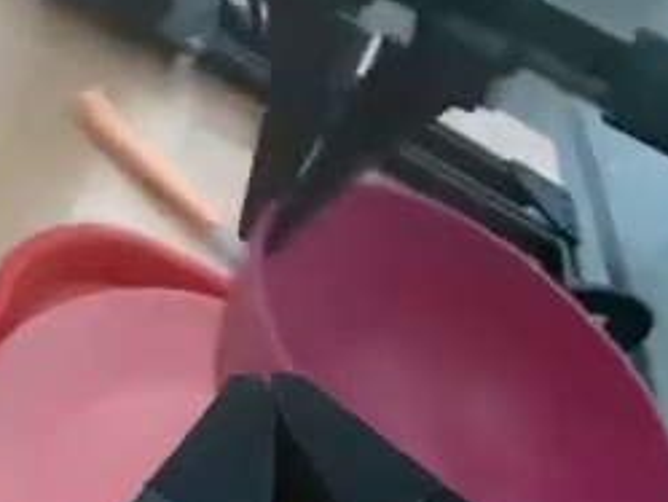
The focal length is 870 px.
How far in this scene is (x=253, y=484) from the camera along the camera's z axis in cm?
7.6

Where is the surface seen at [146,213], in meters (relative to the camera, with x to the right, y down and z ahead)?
(-0.106, -0.021, 0.479)

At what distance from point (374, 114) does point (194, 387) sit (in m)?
0.201

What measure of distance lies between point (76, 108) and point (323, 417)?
446mm

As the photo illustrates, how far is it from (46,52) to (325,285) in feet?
1.027

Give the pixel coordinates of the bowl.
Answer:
(481, 387)

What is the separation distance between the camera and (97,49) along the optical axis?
1.809 ft

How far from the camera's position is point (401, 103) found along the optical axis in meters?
0.250

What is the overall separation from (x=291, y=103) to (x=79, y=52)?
1.061 ft

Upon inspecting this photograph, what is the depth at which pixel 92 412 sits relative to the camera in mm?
367

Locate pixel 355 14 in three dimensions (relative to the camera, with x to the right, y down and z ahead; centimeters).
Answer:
(0.5, -6.3, 24.1)

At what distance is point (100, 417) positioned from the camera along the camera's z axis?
0.368 meters

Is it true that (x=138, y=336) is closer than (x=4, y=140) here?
Yes

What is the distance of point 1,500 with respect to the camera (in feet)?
1.015

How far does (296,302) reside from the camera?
0.289m

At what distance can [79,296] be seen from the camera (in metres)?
0.412

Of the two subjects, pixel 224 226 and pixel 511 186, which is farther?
pixel 511 186

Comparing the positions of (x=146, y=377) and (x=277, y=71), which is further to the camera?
(x=146, y=377)
